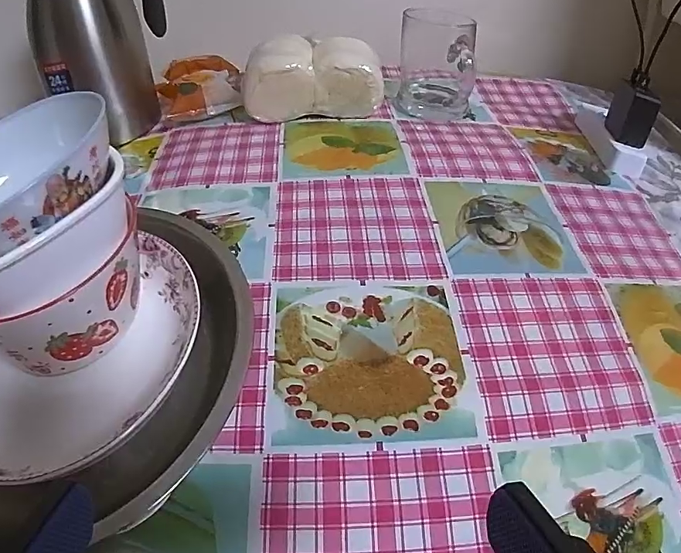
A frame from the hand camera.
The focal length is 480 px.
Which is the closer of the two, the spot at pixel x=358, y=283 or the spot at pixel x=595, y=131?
The spot at pixel x=358, y=283.
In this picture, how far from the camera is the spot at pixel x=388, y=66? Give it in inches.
Approximately 24.4 inches.
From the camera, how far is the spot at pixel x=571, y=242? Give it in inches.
Approximately 14.3 inches.
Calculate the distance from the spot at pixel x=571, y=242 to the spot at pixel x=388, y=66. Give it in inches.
Approximately 15.2 inches.
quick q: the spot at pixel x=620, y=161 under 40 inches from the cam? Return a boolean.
True
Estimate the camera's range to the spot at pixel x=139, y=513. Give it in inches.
Approximately 5.9 inches.
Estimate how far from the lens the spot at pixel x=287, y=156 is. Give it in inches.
Approximately 17.2 inches.
